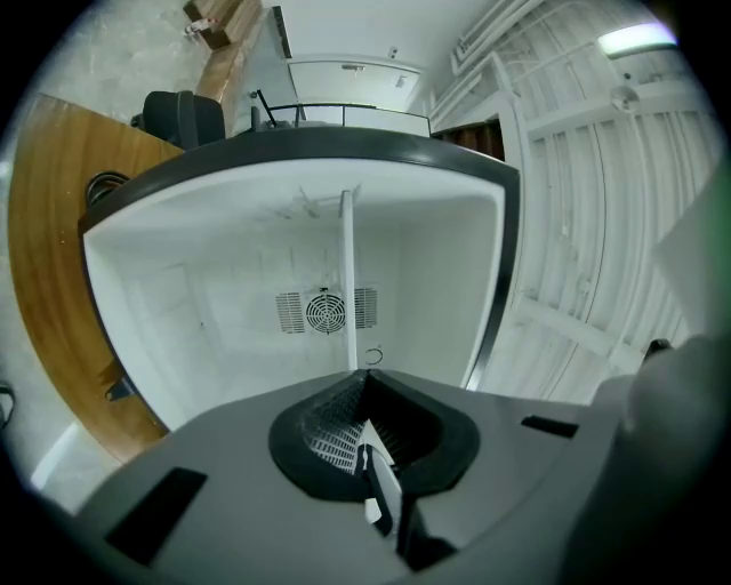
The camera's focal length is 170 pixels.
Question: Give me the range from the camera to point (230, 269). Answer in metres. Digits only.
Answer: 0.262

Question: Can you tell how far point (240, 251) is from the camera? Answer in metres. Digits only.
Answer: 0.258

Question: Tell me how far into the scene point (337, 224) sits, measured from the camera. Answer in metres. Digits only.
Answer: 0.273

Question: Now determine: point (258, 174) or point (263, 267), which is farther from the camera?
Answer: point (263, 267)

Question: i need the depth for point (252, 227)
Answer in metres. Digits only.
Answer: 0.250

